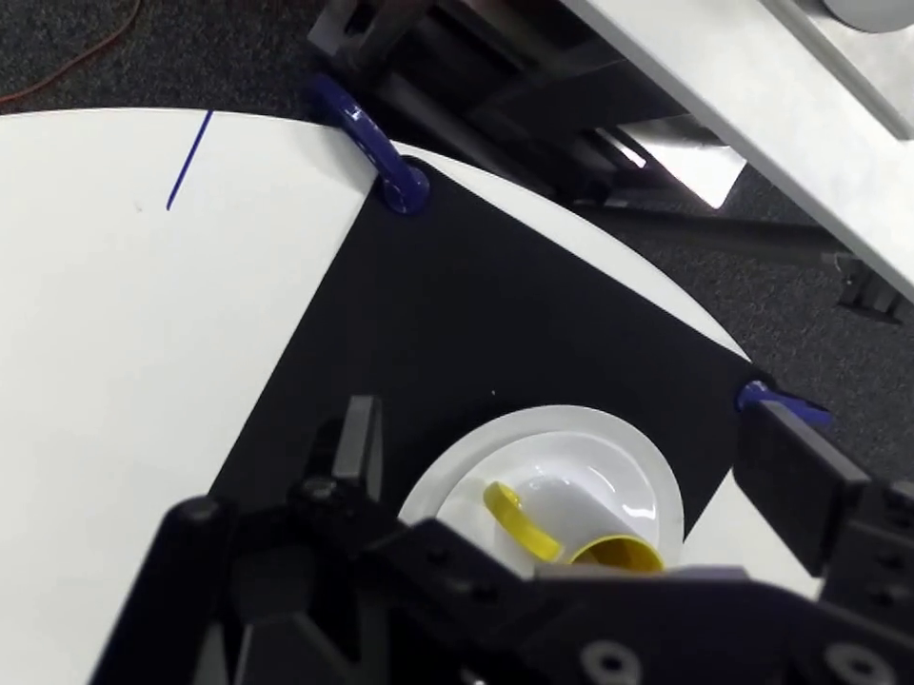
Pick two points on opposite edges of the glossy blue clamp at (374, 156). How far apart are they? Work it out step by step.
Real size ≈ 10.1 cm
Opposite edges: (308, 86), (422, 207)
Size in pixels = √((422 − 308)² + (207 − 86)²) = 166 px
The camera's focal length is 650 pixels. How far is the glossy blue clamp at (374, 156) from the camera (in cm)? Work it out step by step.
Distance = focal length × real size / size in pixels = 650 × 10.1 / 166 = 39.5 cm
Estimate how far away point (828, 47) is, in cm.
43.9
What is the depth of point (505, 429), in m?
0.460
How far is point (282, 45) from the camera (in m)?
1.054
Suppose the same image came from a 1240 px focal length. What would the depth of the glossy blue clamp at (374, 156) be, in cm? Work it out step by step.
Distance = focal length × real size / size in pixels = 1240 × 10.1 / 166 = 75.4 cm
